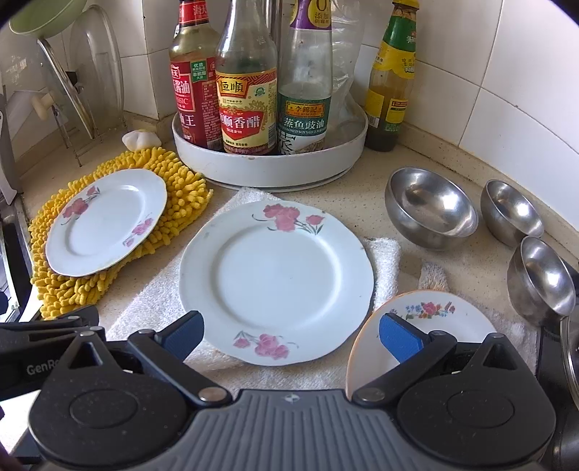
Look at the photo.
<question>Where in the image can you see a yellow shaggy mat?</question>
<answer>(62, 286)</answer>
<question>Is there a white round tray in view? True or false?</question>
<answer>True.</answer>
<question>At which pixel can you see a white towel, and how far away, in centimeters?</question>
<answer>(148, 301), 22 cm</answer>
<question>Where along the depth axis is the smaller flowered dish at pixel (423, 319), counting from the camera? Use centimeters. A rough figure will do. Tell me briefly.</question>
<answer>Approximately 21 cm.</answer>
